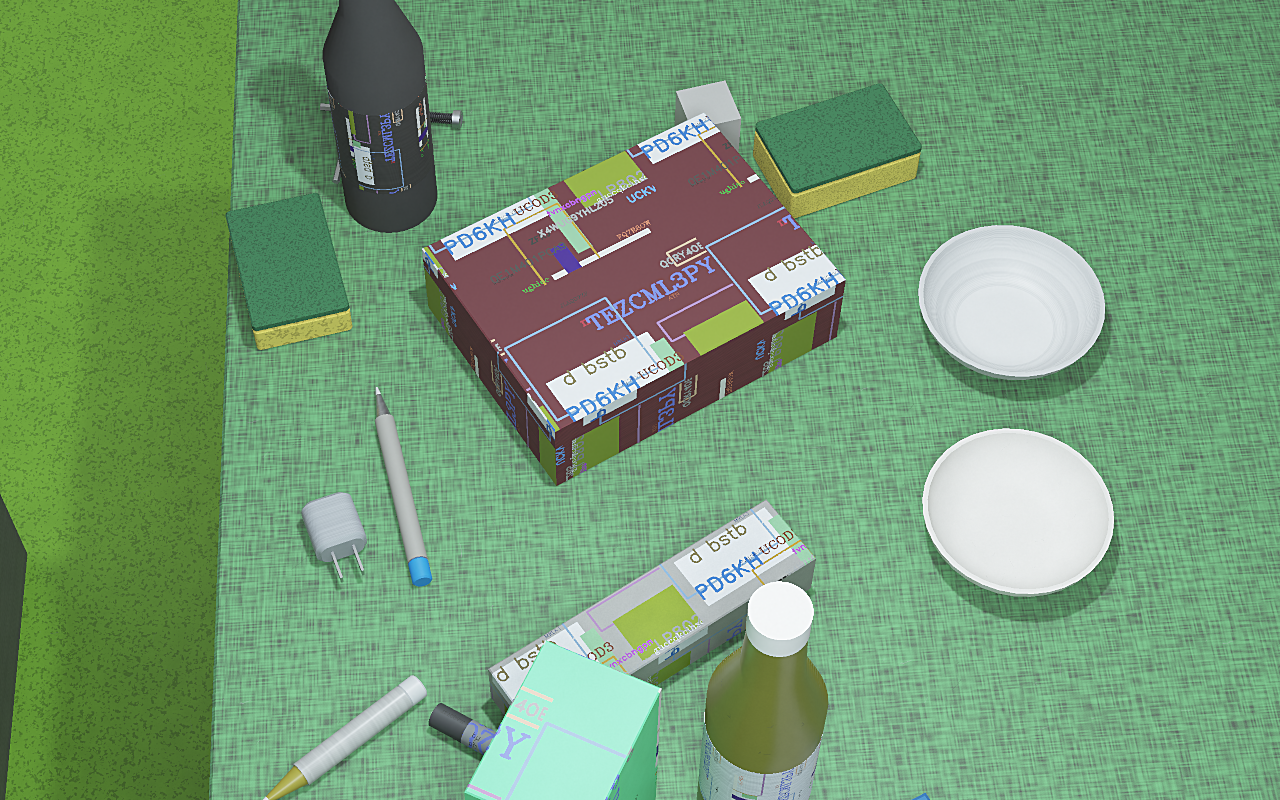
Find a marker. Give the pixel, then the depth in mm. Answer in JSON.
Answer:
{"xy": [402, 494], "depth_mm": 1276}

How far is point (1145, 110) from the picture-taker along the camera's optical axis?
146.2cm

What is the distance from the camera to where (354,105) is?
1294 millimetres

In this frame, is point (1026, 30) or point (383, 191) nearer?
point (383, 191)

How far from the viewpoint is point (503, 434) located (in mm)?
1313

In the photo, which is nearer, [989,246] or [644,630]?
[644,630]

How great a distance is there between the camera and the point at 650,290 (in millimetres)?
1297

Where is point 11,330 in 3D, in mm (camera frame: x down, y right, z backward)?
(-75, -679, -2348)

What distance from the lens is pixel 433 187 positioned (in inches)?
54.82

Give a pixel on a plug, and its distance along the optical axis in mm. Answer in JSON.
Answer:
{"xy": [334, 528], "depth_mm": 1251}

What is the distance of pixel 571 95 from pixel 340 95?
215 millimetres

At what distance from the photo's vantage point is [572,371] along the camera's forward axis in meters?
1.264

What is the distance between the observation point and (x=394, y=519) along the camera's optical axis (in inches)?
50.39

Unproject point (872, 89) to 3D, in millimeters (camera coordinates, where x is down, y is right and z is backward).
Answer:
(-204, 152, -1425)

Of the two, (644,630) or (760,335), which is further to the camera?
(760,335)

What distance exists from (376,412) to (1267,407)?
544 millimetres

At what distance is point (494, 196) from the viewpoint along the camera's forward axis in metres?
1.413

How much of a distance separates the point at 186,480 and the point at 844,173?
1.074 m

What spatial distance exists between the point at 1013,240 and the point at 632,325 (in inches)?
10.28
